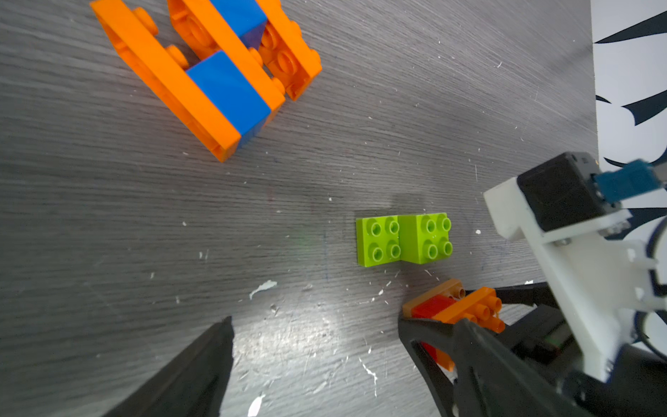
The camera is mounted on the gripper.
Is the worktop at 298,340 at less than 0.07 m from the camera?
no

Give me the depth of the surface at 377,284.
0.18 m

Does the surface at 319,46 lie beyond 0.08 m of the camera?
yes

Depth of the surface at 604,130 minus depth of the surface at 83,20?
0.36 m

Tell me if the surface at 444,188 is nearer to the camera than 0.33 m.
yes

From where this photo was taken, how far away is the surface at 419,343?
0.17 m

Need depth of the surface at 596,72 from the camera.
0.47 m

